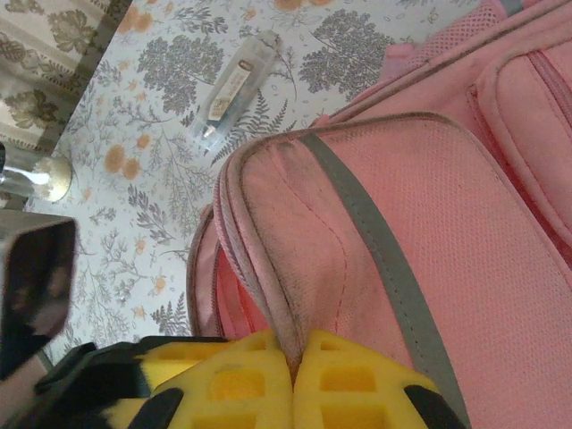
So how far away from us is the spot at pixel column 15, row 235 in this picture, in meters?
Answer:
0.097 meters
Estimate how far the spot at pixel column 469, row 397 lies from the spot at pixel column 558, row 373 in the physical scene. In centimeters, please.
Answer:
4.8 centimeters
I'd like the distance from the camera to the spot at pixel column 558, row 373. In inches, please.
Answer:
6.9 inches
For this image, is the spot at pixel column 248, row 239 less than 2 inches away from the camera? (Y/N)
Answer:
N
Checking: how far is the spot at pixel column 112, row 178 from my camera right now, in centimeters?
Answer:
46.8 centimeters
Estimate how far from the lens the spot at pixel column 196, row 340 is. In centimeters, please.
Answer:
15.8 centimeters
